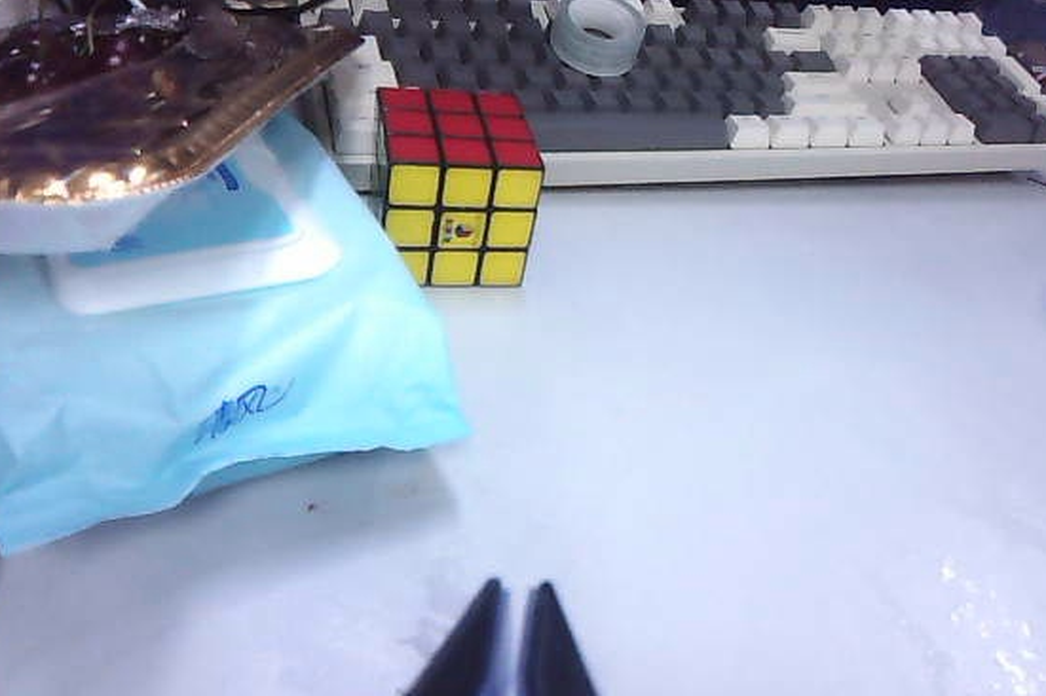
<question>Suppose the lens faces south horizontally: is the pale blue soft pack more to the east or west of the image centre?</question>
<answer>East</answer>
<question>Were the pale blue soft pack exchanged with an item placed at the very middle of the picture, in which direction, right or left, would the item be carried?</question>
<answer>Left</answer>
